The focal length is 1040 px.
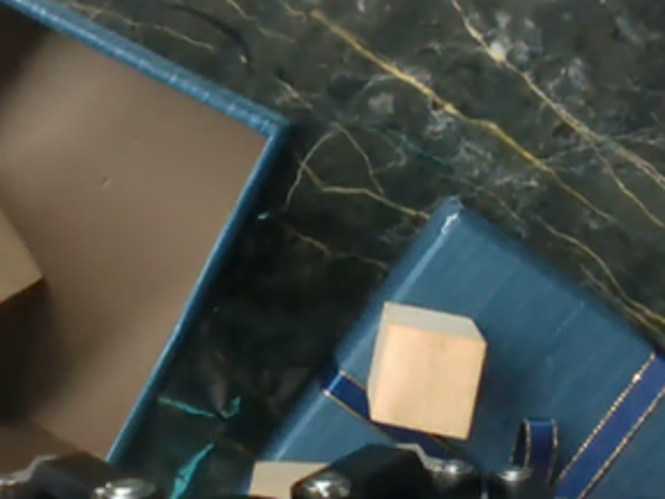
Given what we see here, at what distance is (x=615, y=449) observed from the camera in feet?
1.122

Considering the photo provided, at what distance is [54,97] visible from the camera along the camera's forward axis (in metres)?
0.360

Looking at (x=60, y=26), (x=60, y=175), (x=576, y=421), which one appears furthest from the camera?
(x=60, y=175)

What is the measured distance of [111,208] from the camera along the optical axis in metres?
0.366

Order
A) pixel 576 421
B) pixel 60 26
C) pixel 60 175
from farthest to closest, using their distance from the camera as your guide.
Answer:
pixel 60 175 → pixel 576 421 → pixel 60 26

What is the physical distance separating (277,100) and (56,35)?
82mm

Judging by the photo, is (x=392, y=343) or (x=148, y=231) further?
(x=148, y=231)

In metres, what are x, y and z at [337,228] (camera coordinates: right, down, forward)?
(0.002, -0.007, 0.367)

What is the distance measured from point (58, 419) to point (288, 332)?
0.090m

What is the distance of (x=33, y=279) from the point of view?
0.360 m

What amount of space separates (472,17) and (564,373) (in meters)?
0.122

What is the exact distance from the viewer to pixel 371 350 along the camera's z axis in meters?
0.340

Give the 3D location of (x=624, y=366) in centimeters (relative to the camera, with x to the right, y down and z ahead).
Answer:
(9.1, 3.6, 33.9)

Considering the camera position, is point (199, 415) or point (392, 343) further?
point (199, 415)

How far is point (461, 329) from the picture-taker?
320 millimetres

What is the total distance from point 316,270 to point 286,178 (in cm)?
3.4

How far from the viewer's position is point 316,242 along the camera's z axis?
1.208ft

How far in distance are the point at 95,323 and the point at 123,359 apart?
1.7 cm

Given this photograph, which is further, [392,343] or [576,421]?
[576,421]

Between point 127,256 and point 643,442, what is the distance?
181 mm

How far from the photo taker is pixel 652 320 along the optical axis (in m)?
0.370

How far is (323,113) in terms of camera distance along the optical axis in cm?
36.2

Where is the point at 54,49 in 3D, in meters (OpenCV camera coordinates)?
(-0.098, -0.071, 0.357)
